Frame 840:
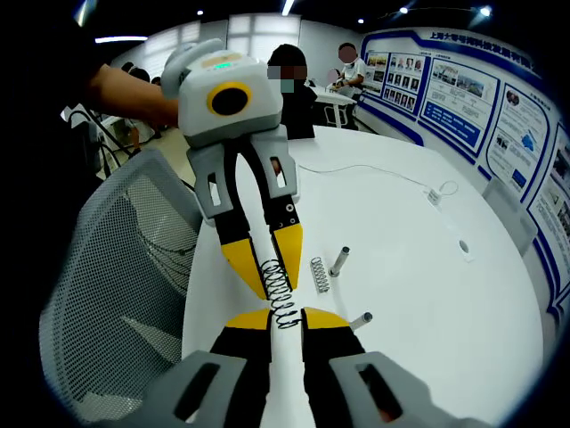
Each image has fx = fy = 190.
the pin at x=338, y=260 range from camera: 23.7cm
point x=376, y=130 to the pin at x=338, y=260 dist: 399.5cm
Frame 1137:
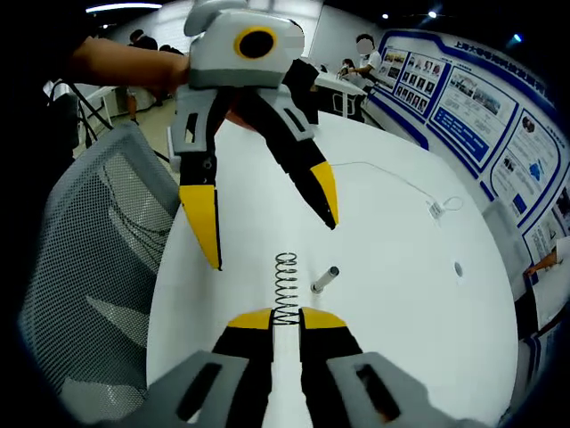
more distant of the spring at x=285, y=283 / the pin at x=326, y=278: the spring
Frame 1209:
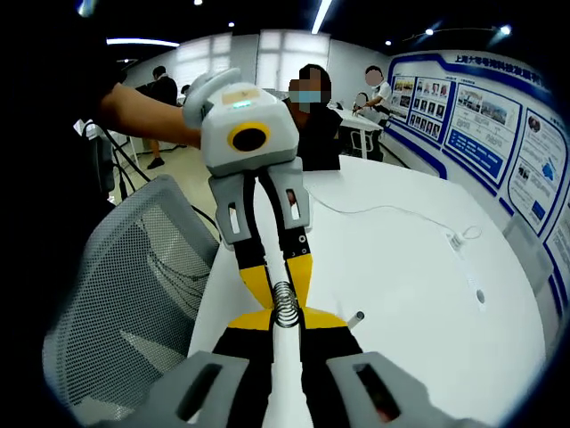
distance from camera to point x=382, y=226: 41.3cm
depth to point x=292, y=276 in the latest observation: 14.0cm
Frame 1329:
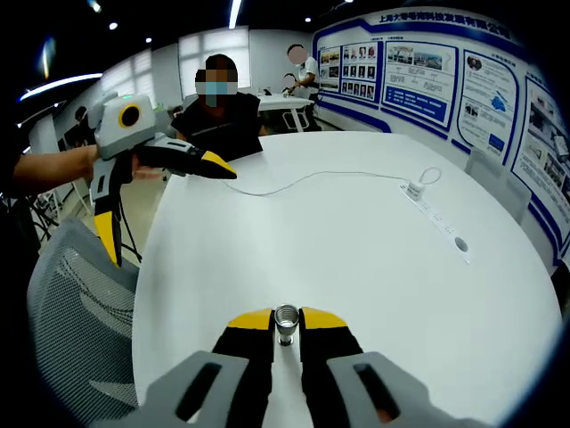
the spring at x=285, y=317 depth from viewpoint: 11.6cm
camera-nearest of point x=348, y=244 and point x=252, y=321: point x=252, y=321
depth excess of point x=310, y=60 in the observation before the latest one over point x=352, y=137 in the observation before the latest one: 90.7cm
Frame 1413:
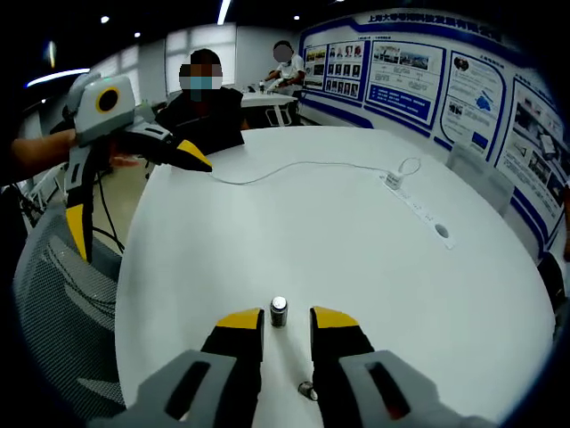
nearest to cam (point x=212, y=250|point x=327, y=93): point x=212, y=250
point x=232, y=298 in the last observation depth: 20.1cm
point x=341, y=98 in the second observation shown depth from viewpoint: 186.8cm
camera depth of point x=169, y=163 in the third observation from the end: 243.6cm
